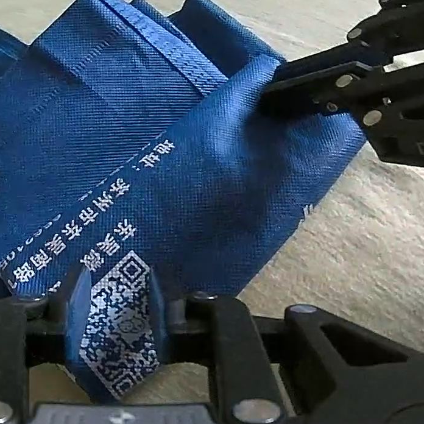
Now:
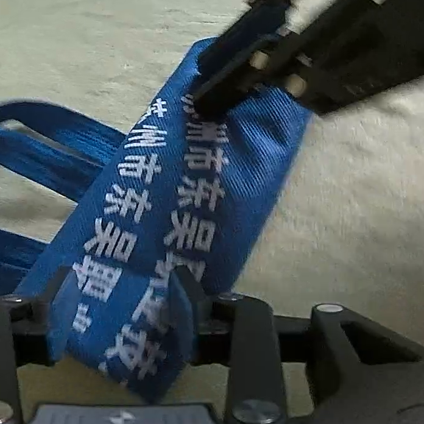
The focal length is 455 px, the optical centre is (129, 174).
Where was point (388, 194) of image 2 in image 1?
[377, 257]
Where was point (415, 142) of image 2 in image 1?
[419, 212]
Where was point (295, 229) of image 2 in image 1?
[272, 267]
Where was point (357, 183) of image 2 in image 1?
[349, 237]
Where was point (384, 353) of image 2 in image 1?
on the gripper
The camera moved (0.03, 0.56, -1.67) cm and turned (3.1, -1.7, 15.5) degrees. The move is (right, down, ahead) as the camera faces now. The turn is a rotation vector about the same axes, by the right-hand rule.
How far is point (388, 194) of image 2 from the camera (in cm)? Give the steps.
In image 1: (377, 257)
Lens distortion: too large to triangulate
Depth ≈ 19.6 cm
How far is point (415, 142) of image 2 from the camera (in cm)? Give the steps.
In image 1: (419, 212)
Lens distortion: too large to triangulate
Depth ≈ 20.4 cm
